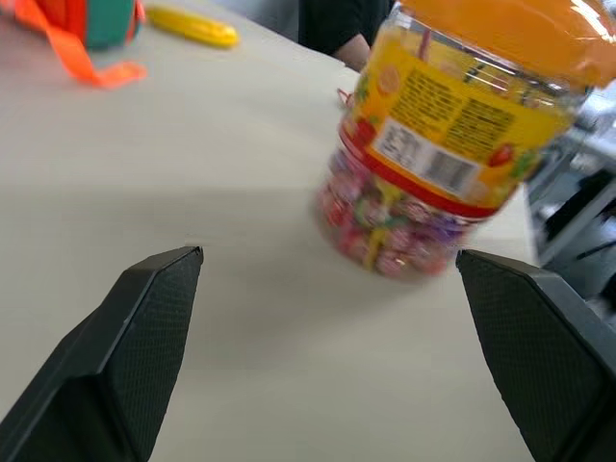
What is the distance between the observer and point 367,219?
266 millimetres

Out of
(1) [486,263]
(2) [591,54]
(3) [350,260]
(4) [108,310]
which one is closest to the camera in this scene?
(4) [108,310]

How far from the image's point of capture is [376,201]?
255 mm

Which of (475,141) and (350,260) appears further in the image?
(350,260)

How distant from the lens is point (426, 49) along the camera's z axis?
203 mm

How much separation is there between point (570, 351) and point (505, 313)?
0.74 inches

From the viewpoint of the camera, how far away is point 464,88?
0.195 m

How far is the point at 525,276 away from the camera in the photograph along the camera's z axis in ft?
0.245

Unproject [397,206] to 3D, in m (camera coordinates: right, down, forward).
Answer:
(0.058, -0.016, 0.247)

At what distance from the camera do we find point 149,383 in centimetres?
6.9

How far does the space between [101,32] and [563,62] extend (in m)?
0.431

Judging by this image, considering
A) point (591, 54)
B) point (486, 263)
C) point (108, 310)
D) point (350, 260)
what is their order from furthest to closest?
point (350, 260) → point (591, 54) → point (486, 263) → point (108, 310)

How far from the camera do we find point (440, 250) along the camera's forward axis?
10.05 inches

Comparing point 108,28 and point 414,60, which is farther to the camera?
point 108,28

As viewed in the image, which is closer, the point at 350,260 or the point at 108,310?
the point at 108,310

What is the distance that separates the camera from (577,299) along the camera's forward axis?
0.222 feet

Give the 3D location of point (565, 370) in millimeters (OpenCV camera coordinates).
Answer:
(42, 23, 62)

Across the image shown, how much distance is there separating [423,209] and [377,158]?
0.043m

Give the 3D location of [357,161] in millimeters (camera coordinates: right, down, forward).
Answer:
(34, -47, 253)

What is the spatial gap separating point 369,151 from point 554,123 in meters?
0.101

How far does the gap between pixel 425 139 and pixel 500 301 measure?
152 mm

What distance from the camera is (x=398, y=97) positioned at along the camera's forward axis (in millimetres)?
217

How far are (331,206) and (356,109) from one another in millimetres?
74
